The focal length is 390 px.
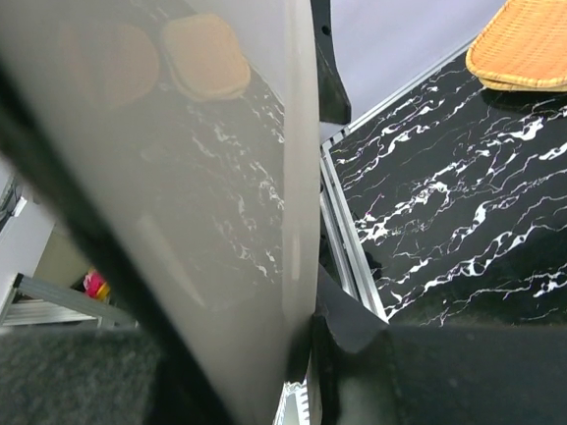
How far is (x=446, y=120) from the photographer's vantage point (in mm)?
632

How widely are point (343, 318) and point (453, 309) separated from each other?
1.490 ft

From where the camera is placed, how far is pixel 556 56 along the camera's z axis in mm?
523

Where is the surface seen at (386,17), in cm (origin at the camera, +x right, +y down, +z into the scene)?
(19.4, -36.8, 71.1)

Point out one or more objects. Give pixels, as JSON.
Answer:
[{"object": "plate", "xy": [178, 155]}]

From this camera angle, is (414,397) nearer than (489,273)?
Yes

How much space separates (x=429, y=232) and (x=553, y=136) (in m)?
0.202

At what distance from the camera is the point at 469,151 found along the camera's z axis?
0.574 meters

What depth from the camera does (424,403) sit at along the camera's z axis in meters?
0.030

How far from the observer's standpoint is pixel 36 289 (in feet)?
6.990

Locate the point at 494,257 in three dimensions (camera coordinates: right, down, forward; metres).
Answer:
(0.264, 0.056, 0.474)

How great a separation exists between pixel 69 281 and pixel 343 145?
7.200ft

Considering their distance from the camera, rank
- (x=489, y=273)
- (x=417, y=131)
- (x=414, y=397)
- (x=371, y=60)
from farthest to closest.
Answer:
(x=371, y=60)
(x=417, y=131)
(x=489, y=273)
(x=414, y=397)

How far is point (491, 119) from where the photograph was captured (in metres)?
0.574

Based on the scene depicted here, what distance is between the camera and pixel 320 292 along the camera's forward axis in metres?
0.101

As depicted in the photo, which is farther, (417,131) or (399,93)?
(399,93)

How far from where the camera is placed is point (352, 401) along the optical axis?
4.9cm

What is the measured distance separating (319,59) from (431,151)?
43.0 centimetres
